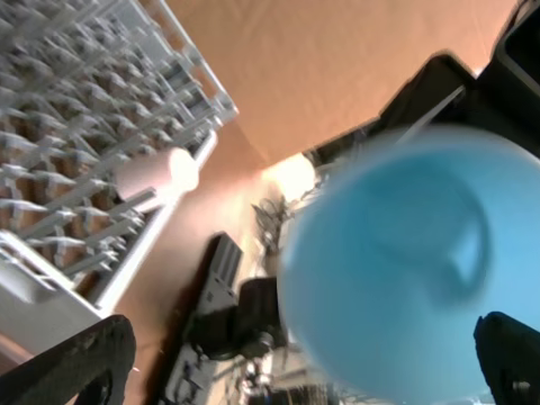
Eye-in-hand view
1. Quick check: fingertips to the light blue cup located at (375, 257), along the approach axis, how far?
~1.9 inches
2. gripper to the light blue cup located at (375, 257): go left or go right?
right
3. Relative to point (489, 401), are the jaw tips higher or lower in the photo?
higher
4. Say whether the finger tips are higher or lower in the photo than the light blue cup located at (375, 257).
lower
